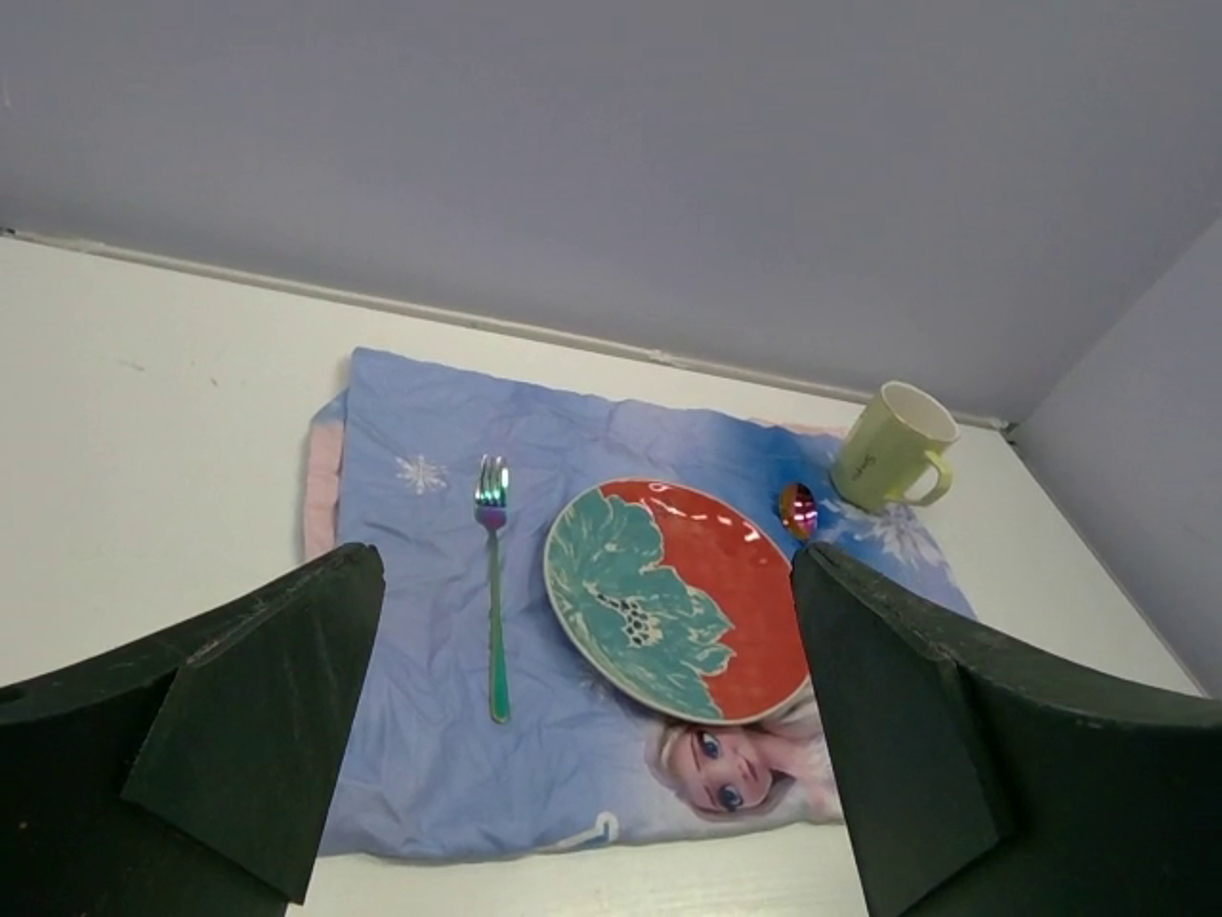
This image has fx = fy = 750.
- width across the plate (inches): 8.3
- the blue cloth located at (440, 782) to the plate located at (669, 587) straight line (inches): 8.9
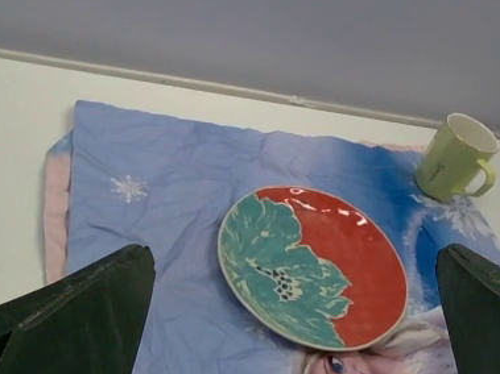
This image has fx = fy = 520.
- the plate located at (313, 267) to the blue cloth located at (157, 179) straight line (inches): 7.7
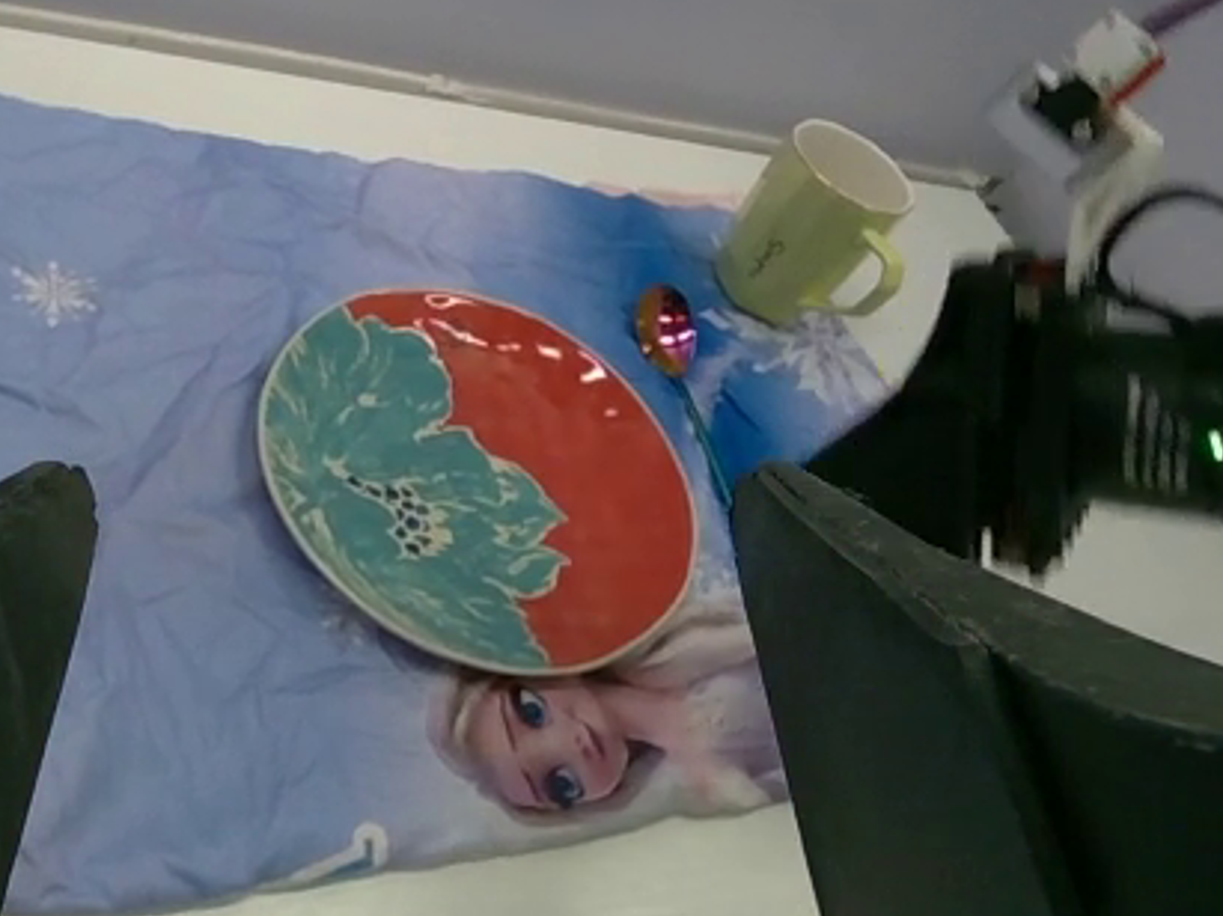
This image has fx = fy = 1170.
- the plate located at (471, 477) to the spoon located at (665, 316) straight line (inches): 7.2
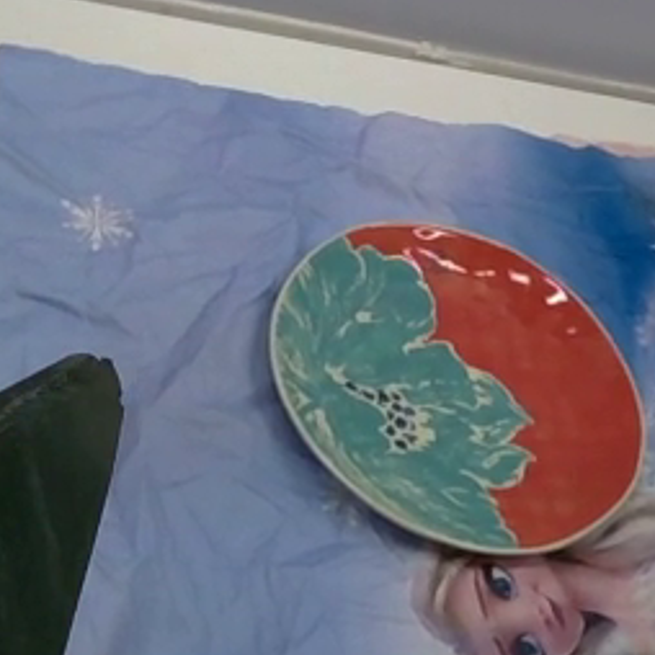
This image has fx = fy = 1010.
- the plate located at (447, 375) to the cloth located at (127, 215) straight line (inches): 7.7
